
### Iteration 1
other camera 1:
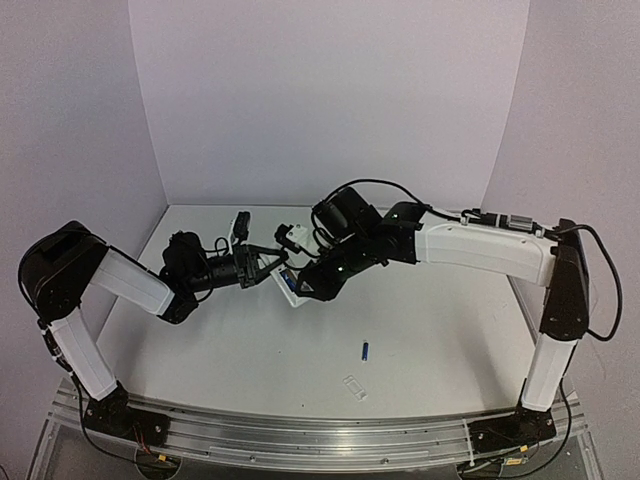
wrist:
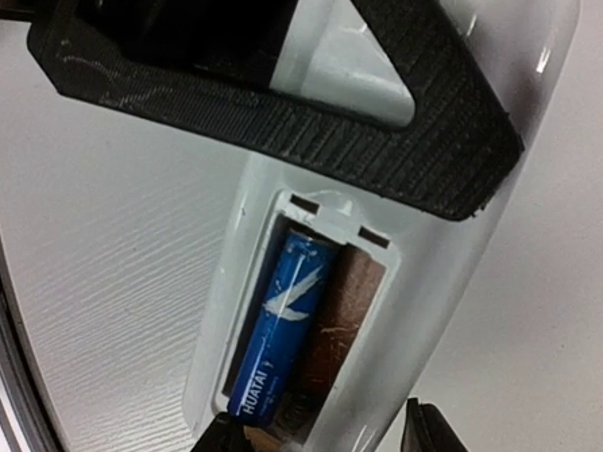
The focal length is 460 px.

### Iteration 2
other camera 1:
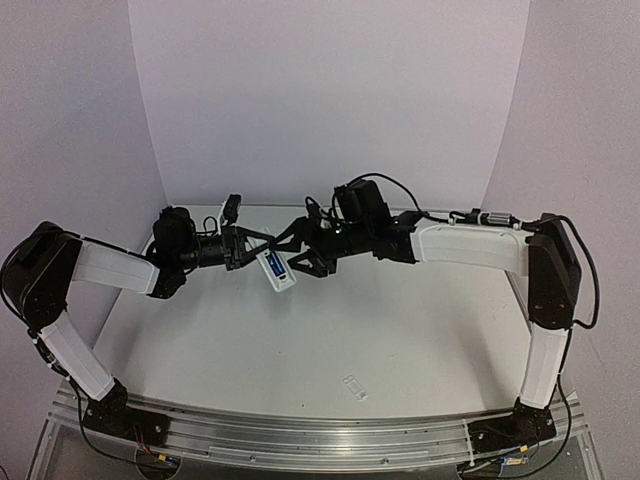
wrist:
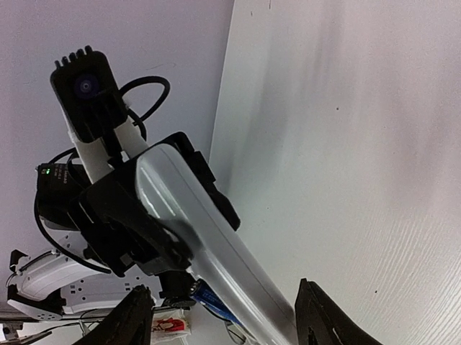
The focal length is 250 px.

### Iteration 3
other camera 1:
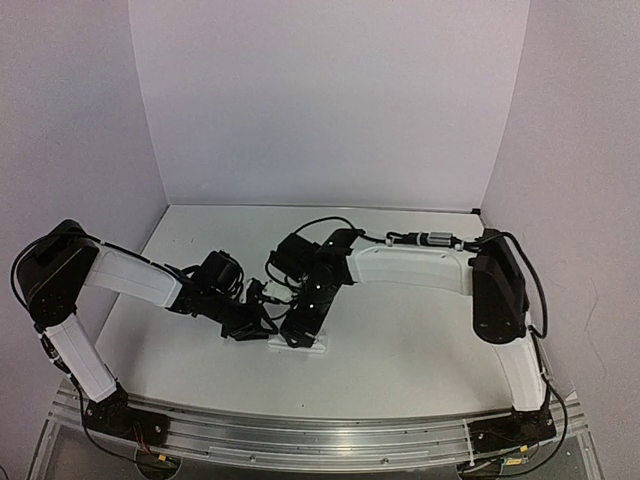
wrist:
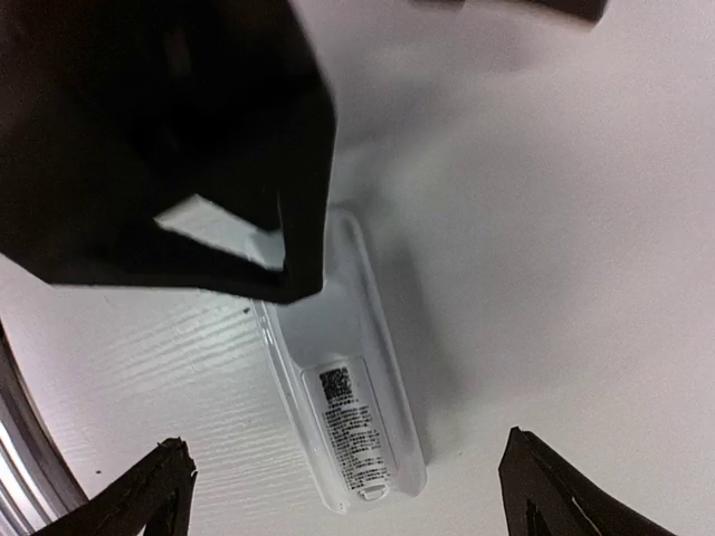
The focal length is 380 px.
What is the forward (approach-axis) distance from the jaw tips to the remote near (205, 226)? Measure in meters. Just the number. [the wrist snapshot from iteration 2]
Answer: 0.010
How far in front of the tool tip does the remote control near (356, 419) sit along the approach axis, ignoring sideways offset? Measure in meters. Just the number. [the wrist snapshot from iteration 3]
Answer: 0.041
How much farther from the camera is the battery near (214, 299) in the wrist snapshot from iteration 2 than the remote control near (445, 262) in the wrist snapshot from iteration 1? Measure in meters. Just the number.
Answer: 0.025
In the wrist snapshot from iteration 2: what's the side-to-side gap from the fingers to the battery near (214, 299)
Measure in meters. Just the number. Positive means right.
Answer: -0.004
